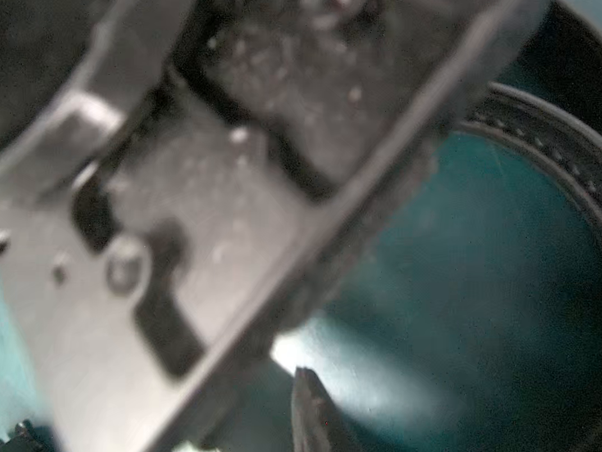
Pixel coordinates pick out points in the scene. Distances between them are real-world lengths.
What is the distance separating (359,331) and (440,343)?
2.8 centimetres

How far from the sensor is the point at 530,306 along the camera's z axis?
0.505 feet

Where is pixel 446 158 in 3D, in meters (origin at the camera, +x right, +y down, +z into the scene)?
(0.054, -0.025, 0.159)

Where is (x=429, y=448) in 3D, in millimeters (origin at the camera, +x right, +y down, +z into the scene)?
(43, 73, 157)

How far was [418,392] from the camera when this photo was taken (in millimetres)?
157

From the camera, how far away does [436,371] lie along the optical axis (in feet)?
0.515

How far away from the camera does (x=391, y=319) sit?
0.159 metres

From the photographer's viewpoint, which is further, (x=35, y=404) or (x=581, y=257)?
(x=35, y=404)

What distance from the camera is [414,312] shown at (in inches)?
6.23

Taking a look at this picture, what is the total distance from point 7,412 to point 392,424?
18.7cm

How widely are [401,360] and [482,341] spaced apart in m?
0.028

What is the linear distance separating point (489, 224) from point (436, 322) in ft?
0.127

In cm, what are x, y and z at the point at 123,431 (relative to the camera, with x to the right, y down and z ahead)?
(-1.7, 1.8, 3.5)

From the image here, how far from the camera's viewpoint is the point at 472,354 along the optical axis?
6.13 inches

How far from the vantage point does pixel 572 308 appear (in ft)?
0.500

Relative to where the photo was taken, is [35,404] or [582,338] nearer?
[582,338]

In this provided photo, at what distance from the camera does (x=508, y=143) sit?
15.3cm

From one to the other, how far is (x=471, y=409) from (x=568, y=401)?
0.093ft

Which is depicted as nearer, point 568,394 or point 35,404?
point 568,394

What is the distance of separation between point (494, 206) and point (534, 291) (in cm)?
3.0

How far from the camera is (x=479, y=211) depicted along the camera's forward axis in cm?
15.6
